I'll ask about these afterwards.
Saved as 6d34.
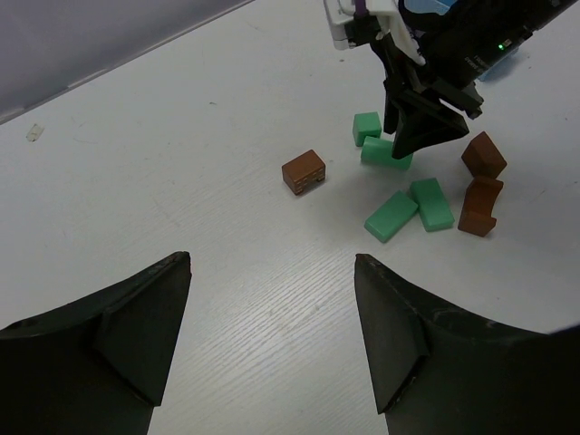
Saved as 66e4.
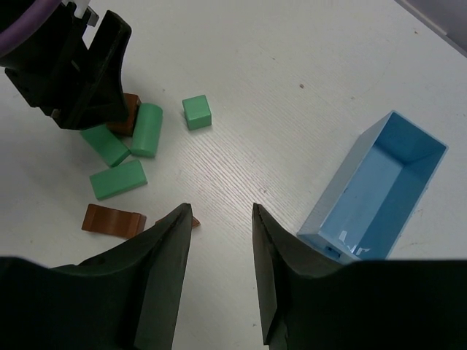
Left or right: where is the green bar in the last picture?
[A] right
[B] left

[B]

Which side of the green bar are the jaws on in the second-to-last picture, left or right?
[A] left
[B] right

[A]

